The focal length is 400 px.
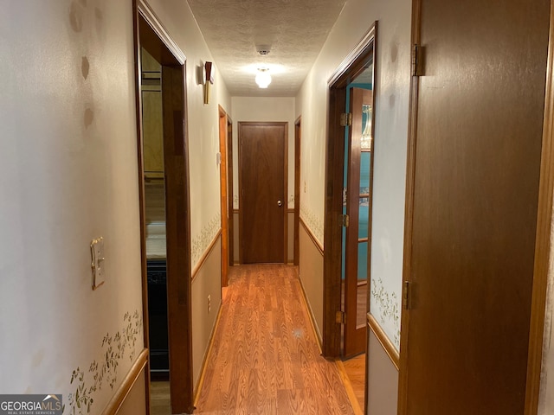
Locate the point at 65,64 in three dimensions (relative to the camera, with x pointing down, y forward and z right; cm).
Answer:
(-31, 88, -46)

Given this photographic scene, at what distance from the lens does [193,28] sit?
2475 millimetres

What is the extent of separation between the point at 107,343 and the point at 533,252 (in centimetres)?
105

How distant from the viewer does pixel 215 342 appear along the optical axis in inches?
129

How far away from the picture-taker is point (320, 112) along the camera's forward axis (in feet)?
10.6

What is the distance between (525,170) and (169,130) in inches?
70.0

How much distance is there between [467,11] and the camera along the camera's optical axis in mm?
975

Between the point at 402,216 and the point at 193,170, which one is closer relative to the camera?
the point at 402,216

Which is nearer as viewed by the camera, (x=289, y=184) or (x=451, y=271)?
(x=451, y=271)

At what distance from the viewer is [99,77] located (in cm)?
106

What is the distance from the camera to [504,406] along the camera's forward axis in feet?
2.72

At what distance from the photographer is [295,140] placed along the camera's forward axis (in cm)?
542

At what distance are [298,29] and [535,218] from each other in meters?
2.33

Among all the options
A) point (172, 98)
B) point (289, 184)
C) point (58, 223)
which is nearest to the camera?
point (58, 223)

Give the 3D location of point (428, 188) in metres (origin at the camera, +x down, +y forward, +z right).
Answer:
(-0.06, 1.20, 0.45)

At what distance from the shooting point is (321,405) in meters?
2.46

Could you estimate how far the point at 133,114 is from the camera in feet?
4.42

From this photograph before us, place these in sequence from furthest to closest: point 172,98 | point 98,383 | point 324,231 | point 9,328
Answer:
point 324,231 → point 172,98 → point 98,383 → point 9,328

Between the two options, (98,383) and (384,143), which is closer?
(98,383)

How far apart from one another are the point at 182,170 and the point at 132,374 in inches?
45.1

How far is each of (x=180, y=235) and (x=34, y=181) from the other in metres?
1.48

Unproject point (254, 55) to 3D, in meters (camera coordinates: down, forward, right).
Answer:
(-1.26, 3.33, -0.18)

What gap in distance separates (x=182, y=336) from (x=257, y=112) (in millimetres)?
3838
